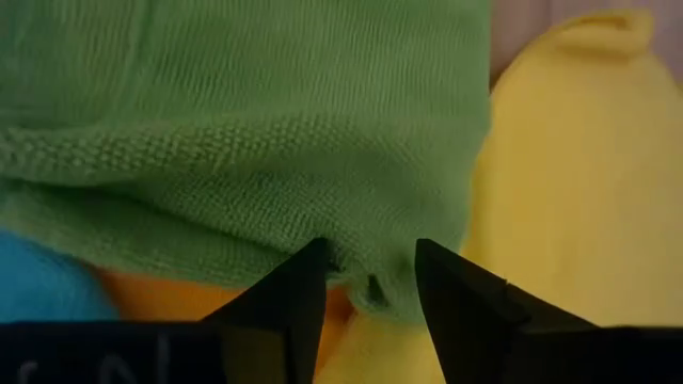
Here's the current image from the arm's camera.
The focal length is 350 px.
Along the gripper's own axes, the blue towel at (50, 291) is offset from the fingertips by 9.2 cm left, 0.2 cm down and 1.7 cm back.
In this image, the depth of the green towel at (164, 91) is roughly 11.0 cm.
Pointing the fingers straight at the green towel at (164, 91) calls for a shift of 6.8 cm left and 4.9 cm up.
